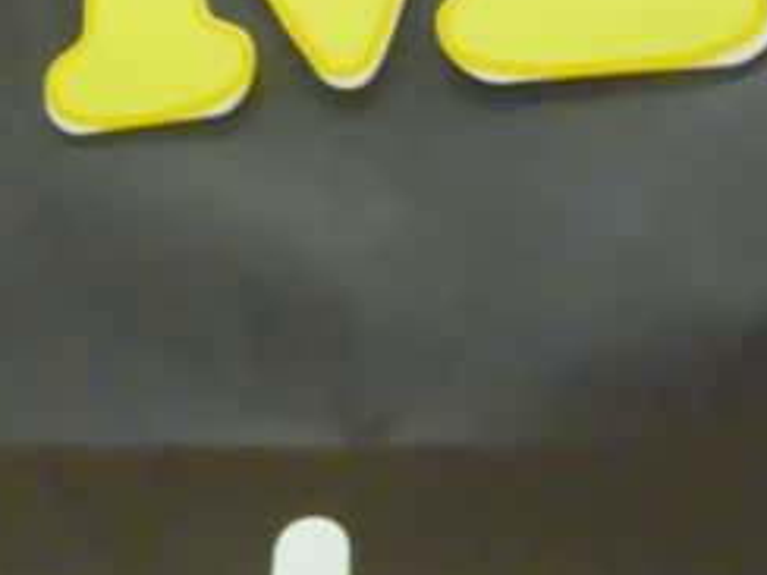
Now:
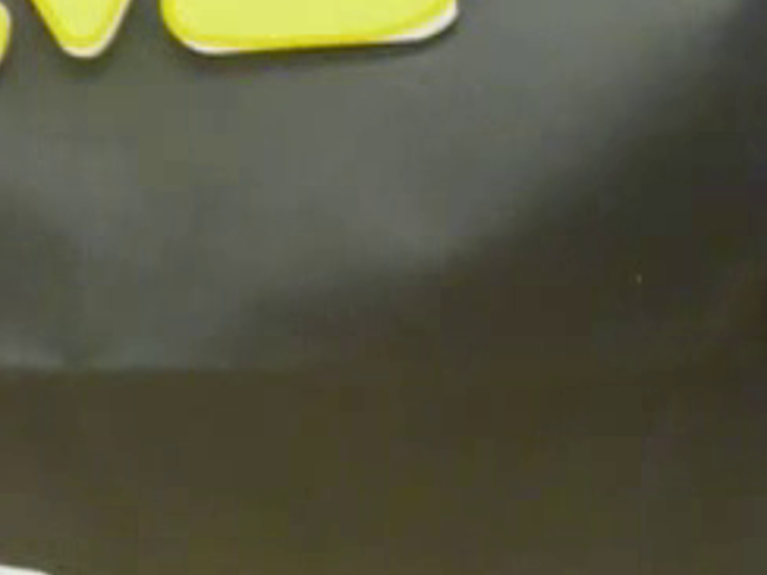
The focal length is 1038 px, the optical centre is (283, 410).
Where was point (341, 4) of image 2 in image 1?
[645, 25]
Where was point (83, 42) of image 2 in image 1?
[345, 71]
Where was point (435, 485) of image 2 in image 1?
[764, 555]
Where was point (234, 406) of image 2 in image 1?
[548, 477]
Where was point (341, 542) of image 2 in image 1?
out of view
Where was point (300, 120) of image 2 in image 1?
[611, 154]
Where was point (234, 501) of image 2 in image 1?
out of view
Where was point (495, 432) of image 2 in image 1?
out of view
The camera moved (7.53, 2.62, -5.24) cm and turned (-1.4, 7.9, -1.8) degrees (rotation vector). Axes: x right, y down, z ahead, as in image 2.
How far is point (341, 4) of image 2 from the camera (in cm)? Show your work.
Match in image 1: (645, 25)
Lens distortion: too large to triangulate
Depth by eye ≈ 45.7 cm
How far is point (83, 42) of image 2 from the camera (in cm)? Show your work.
Match in image 1: (345, 71)
Lens distortion: too large to triangulate
Depth by eye ≈ 48.0 cm
